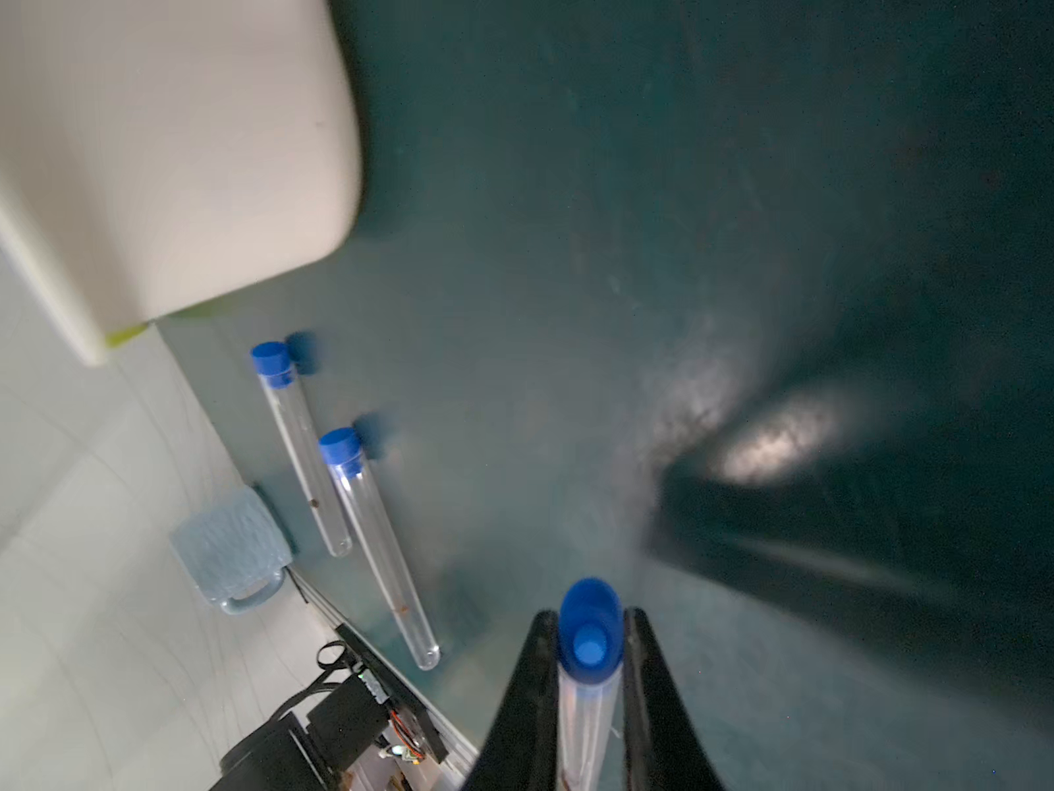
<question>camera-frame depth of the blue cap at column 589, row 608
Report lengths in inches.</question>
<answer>Close to 3.3 in.</answer>
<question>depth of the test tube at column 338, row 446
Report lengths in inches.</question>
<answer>Close to 8.0 in.</answer>
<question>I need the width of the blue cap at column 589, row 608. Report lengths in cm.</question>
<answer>1.2 cm wide.</answer>
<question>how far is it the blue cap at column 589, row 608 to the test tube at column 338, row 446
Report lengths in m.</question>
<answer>0.166 m or so.</answer>
